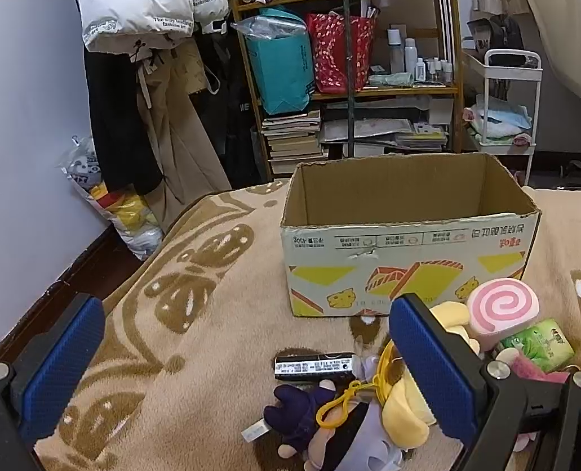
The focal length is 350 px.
Say the depth of point 146,313. Give it in inches. No need to be exact.

16

Say the depth of point 223,9. Give it in inches. No need to be exact.

33

Say the depth of point 32,207. Give it in inches. No need to be exact.

35

Say the depth of point 402,62. Give it in inches. No need to be exact.

40

Say the depth of point 409,413. Give it in inches. No need to be exact.

8

Say the depth of point 129,243. Give it in inches. No need to be exact.

47

